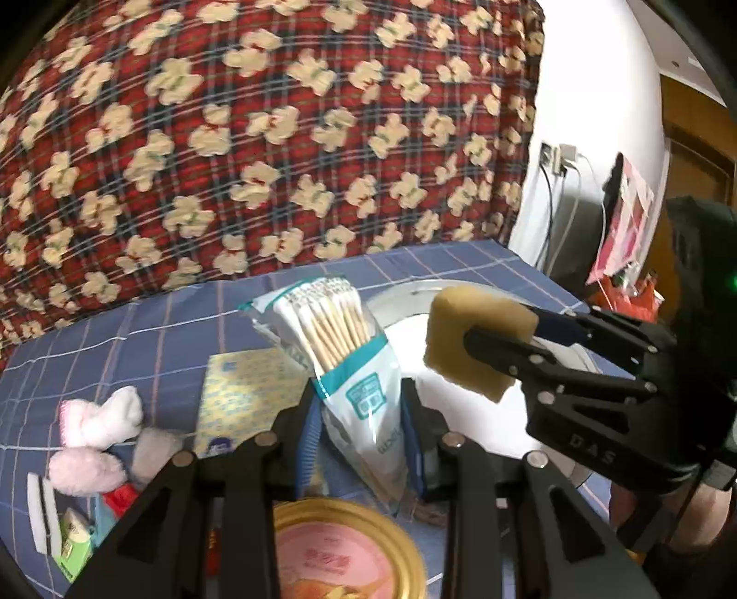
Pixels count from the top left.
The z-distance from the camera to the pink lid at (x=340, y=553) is 113 mm.
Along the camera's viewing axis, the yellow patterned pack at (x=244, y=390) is 198 mm out.
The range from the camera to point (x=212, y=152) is 298 mm.
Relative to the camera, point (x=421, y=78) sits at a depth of 358 mm.
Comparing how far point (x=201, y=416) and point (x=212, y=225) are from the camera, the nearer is point (x=201, y=416).
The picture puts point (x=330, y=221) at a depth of 468 mm.
